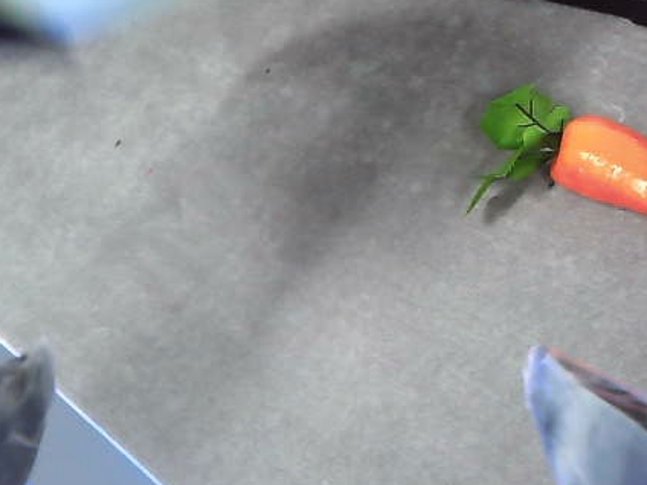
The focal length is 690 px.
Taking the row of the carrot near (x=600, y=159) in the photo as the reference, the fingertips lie below it.
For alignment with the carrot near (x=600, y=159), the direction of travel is right.
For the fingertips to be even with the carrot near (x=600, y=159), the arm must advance 22.0 cm.
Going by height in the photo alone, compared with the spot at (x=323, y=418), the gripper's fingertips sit higher.
